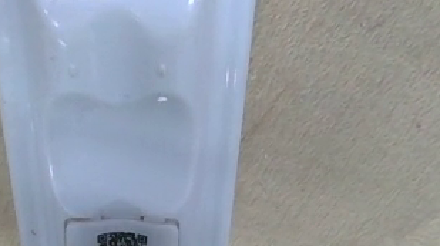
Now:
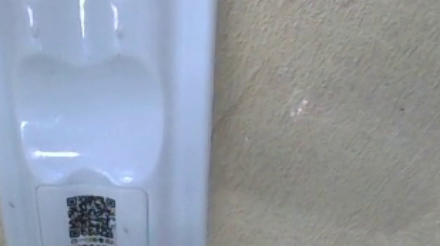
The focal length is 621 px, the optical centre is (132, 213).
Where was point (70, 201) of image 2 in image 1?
[100, 237]
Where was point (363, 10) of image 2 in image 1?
[389, 34]
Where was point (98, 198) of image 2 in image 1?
[130, 234]
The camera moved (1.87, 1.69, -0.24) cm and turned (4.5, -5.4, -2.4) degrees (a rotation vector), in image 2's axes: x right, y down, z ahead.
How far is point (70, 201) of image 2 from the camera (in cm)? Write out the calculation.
Same point in image 1: (100, 237)
Lens distortion: small
Corrected for the turn = (100, 237) rotated by (-4.5, 5.4, 2.4) degrees = (157, 286)
Disparity in x = 157 - 70 = 87 px
Pixels from centre = 157 - 132 = 25 px
Depth = (focal length · move right - pixels from centre · move ahead) / disparity = (621 · 1.87 - 25 · (-0.24)) / 87 = (1161.27 - (-6)) / 87 = 1167.27 / 87 = 13.4 cm
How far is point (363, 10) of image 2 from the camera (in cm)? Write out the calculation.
Same point in image 1: (389, 34)
Lens distortion: small
Corrected for the turn = (389, 34) rotated by (-4.5, 5.4, 2.4) degrees = (461, 91)
Disparity in x = 461 - 363 = 98 px
Pixels from centre = 461 - 132 = 329 px
Depth = (focal length · move right - pixels from centre · move ahead) / disparity = (621 · 1.87 - 329 · (-0.24)) / 98 = (1161.27 - (-78.96)) / 98 = 1240.23 / 98 = 12.7 cm
